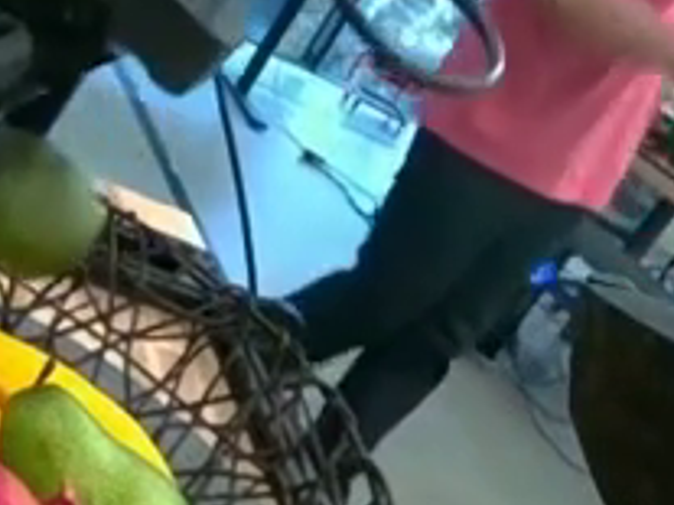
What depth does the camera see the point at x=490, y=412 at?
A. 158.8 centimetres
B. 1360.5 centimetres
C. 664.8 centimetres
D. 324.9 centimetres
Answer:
D
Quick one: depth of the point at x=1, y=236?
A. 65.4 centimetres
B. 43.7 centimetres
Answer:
B
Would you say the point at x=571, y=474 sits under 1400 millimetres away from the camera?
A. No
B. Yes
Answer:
A
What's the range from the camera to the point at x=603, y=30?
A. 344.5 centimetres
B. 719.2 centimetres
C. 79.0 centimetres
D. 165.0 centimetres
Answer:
D
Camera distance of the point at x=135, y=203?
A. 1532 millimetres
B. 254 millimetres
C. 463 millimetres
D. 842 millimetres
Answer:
D
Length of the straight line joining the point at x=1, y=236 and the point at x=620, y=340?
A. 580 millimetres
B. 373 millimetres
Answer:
B
